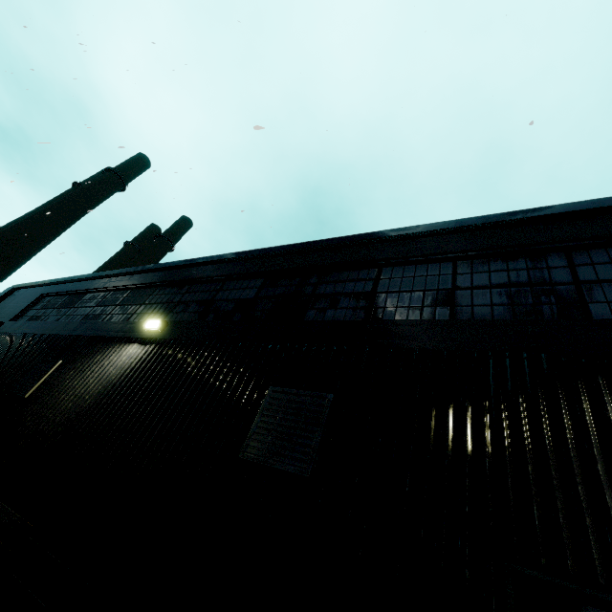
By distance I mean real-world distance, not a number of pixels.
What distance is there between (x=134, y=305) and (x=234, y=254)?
11.1 ft

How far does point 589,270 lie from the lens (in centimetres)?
404

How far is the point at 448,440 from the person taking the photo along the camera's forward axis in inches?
123

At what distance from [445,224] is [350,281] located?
1.94 meters

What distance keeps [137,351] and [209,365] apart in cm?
230

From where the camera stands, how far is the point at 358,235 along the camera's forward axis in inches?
245

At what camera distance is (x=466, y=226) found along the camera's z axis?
206 inches

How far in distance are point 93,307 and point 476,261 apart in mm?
10630

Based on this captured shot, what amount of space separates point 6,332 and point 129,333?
23.5ft

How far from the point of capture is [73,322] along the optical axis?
9023mm

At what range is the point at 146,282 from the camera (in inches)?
357

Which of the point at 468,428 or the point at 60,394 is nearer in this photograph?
the point at 468,428

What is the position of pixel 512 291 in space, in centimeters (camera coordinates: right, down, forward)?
(287, -21, 427)

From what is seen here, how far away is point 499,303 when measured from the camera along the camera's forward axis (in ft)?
13.8

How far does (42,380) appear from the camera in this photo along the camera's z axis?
7207mm

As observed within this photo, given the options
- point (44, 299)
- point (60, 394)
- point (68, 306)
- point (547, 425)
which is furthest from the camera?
point (44, 299)

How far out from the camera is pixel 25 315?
38.5 feet

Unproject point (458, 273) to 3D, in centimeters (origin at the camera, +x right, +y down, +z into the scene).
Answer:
(243, -53, 488)

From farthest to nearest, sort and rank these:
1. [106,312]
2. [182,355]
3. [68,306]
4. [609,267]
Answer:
[68,306] → [106,312] → [182,355] → [609,267]

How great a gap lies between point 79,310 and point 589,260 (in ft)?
41.4

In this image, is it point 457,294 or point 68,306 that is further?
point 68,306

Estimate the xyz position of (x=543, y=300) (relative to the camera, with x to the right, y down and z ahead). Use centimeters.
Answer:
(309, -7, 398)

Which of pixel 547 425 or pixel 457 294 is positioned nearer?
pixel 547 425
